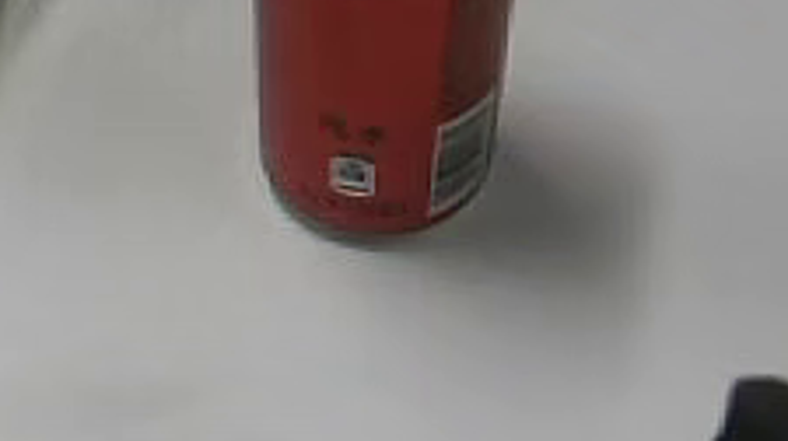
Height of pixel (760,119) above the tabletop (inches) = 0.0
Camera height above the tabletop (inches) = 12.6
